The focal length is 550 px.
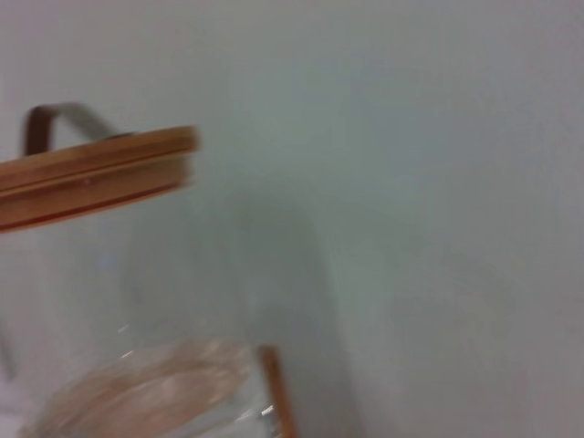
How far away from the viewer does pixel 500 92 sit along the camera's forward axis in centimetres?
35.5

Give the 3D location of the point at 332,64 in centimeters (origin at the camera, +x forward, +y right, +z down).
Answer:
(40.4, 2.5, -11.4)

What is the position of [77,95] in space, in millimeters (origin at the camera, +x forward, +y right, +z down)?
(534, -212, -120)

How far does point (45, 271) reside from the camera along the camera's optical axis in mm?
629

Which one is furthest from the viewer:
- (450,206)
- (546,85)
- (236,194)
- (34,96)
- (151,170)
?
(34,96)

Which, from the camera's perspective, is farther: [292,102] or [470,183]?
[292,102]

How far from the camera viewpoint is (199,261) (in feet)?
1.67

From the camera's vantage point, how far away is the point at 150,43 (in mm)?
478

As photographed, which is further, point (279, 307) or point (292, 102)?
point (279, 307)

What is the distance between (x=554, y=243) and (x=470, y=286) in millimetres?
63

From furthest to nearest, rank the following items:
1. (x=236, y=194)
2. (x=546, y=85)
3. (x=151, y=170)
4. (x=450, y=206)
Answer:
(x=236, y=194) → (x=450, y=206) → (x=546, y=85) → (x=151, y=170)

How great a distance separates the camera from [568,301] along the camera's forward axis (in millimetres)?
365

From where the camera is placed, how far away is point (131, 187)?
0.29m

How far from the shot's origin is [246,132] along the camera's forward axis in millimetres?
451

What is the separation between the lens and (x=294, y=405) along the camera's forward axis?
1.628ft

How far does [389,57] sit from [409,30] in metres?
0.02

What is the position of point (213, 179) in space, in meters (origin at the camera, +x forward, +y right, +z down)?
(0.478, -0.073, -0.036)

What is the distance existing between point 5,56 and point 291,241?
36.9 centimetres

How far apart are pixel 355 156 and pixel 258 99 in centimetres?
9.3

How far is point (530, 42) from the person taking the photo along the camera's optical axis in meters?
0.34

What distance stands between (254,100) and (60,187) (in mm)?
193

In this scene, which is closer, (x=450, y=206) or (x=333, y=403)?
(x=450, y=206)

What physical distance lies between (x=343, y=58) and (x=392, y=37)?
38mm
